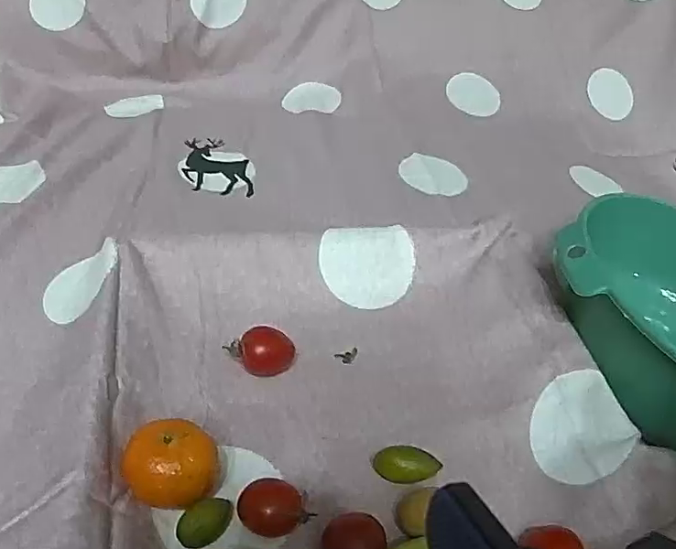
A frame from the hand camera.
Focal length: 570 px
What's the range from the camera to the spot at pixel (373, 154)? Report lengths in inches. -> 21.1 in
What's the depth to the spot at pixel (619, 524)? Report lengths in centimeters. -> 23.8 cm
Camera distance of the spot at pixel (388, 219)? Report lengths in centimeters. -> 45.1 cm
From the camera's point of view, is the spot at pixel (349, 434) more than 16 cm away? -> yes
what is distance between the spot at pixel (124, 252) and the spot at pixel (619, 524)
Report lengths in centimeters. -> 32.6 cm
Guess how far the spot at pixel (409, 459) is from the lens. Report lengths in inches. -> 10.3 in
